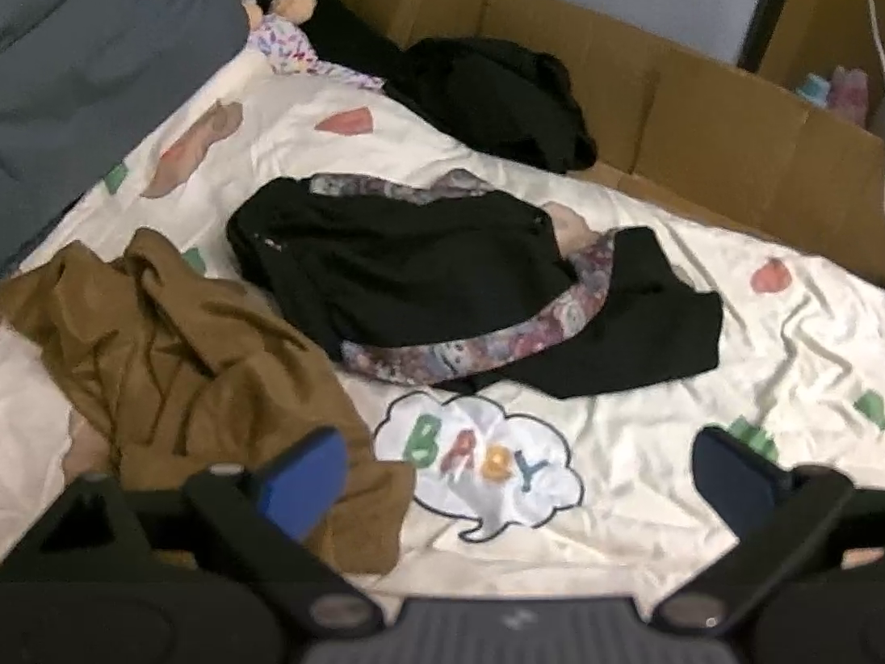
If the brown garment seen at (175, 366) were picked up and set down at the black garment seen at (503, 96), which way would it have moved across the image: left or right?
right

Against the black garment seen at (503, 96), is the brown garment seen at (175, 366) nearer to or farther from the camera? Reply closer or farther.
closer

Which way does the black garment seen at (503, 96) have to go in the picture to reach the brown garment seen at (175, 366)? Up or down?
down

